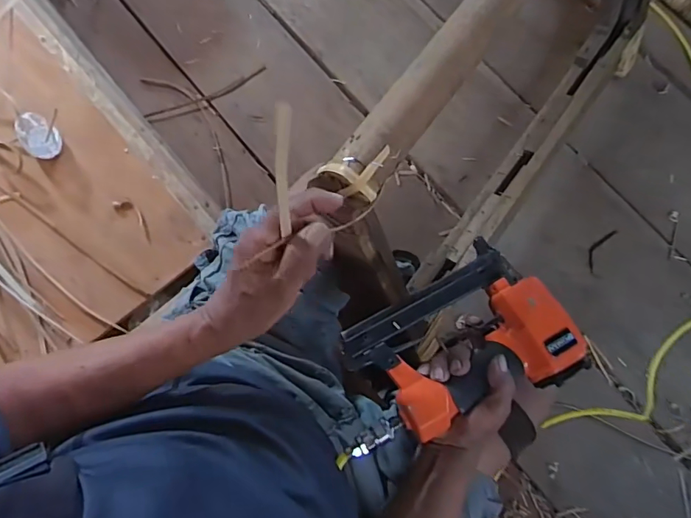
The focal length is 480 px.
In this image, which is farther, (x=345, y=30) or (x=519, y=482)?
(x=345, y=30)

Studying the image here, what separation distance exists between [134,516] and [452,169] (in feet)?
3.327

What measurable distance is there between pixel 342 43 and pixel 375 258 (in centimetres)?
77.5

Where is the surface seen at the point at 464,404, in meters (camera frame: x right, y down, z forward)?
(0.117, 0.143, 0.473)

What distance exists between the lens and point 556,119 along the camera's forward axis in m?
0.970

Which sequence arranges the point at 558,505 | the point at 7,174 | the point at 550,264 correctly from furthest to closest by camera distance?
1. the point at 550,264
2. the point at 558,505
3. the point at 7,174

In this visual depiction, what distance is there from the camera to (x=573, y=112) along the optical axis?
3.154 feet

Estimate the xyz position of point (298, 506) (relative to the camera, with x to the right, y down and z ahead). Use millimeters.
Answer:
(-34, 179, 349)

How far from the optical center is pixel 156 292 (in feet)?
2.242

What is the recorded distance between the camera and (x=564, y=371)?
478 millimetres

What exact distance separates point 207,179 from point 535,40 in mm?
849

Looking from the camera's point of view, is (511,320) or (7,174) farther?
(7,174)

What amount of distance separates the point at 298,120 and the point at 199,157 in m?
0.240

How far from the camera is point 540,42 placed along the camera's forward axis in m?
1.149

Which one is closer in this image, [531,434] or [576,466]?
[531,434]

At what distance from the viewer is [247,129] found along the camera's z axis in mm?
1104

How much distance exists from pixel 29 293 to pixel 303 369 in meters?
0.415

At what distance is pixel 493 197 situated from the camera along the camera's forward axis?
0.956 metres

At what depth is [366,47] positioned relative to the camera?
1130 mm

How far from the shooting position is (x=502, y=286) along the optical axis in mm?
498

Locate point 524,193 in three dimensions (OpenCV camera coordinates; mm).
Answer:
(347, -128, 936)

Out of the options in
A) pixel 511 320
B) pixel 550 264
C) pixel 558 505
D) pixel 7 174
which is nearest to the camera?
pixel 511 320

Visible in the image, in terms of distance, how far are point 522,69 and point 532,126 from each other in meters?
0.278
